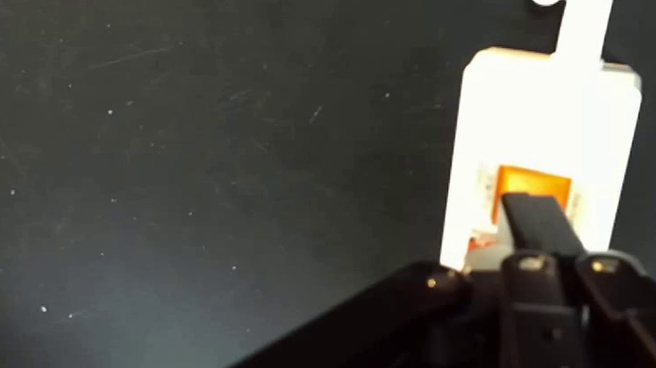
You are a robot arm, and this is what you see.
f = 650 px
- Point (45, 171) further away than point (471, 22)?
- yes
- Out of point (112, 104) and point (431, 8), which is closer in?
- Point (431, 8) is nearer.
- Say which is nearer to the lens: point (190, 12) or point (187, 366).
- I'd say point (190, 12).
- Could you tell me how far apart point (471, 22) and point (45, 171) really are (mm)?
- ~201 mm
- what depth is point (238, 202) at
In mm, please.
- Point (238, 202) sits about 276 mm away.
